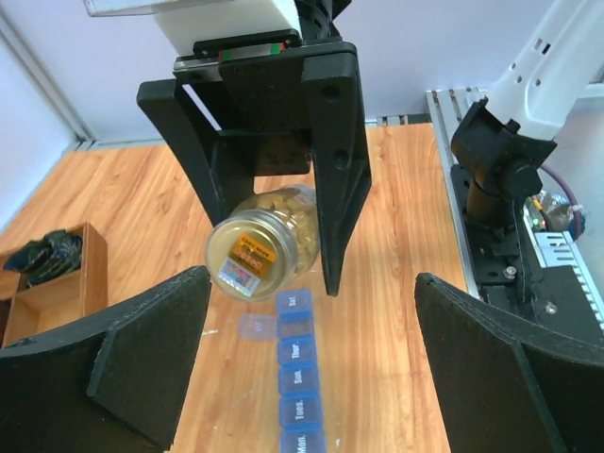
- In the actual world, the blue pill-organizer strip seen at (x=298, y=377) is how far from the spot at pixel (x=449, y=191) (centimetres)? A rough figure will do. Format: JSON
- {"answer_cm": 32}
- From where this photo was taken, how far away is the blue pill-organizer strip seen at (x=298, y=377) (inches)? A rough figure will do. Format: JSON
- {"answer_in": 14}
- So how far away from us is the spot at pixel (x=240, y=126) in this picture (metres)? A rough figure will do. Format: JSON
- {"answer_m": 0.21}
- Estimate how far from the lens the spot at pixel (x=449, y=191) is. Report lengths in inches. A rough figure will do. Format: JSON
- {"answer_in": 20}
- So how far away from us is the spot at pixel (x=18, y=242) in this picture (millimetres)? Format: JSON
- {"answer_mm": 581}
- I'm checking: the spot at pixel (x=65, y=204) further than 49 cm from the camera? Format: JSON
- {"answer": true}
